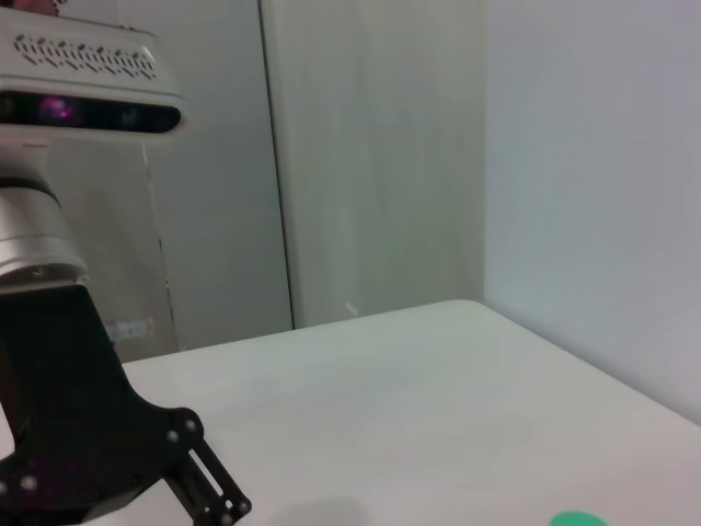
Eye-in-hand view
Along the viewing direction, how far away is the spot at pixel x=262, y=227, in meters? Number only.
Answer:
2.21
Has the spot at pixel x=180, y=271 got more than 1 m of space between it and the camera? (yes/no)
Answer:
yes
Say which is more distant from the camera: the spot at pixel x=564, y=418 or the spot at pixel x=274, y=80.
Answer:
spot at pixel x=274, y=80
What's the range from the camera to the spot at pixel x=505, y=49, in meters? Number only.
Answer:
0.73
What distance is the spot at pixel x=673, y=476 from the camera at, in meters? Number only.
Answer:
0.50
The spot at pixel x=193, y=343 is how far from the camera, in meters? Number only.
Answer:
2.24
